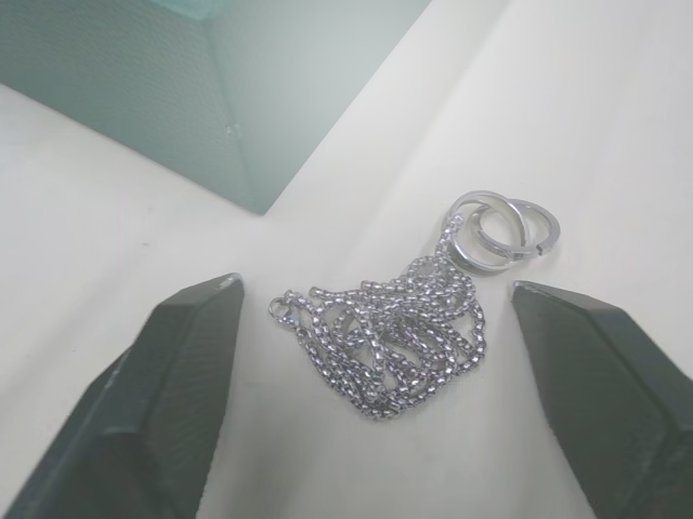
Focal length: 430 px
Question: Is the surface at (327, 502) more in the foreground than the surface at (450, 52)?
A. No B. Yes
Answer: B.

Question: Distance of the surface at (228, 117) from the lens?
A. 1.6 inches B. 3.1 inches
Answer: B.

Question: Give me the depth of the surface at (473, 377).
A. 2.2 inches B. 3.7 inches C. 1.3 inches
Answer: B.

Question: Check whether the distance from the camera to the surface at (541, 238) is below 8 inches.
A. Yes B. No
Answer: A.

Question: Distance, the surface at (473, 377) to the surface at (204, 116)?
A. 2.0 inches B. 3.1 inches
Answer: B.

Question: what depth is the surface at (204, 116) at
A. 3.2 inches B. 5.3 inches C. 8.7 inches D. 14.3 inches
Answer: A.

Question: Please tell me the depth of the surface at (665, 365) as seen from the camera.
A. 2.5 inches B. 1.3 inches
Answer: A.

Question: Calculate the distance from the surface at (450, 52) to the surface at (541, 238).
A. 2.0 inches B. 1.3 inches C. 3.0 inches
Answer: C.

